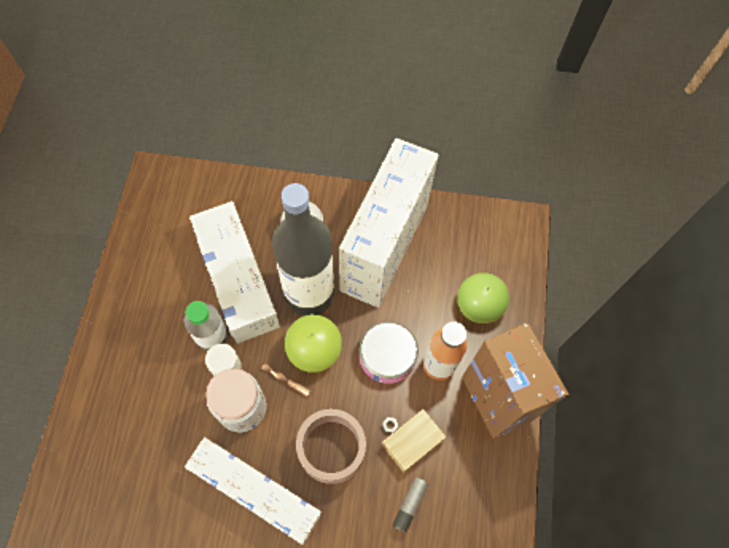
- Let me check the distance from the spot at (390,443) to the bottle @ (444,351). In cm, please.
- 15.4 centimetres.
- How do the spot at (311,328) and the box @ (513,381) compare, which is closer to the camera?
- The box @ (513,381).
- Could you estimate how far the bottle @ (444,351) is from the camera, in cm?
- 86.3 centimetres.
